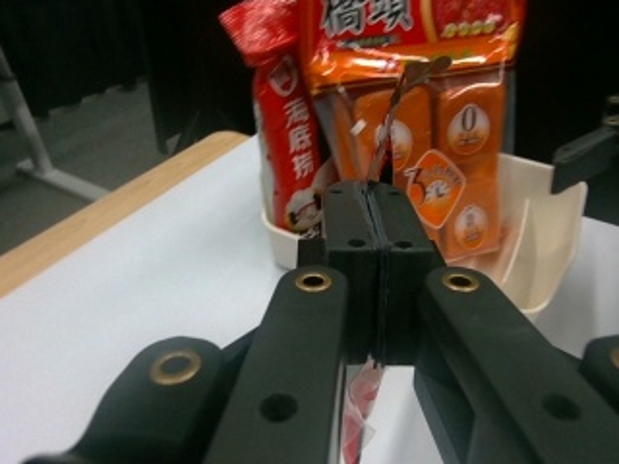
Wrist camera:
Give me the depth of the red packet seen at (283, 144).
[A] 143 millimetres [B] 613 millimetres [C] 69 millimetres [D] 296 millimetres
[D] 296 millimetres
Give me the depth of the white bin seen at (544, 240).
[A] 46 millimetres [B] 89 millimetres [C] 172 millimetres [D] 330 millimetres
[D] 330 millimetres
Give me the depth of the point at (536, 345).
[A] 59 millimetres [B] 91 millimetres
[A] 59 millimetres
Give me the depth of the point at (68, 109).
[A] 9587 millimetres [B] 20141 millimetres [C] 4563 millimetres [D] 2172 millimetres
[D] 2172 millimetres
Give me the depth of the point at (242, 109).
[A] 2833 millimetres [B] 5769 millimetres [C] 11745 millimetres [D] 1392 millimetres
[D] 1392 millimetres
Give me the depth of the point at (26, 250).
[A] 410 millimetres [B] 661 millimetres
[A] 410 millimetres
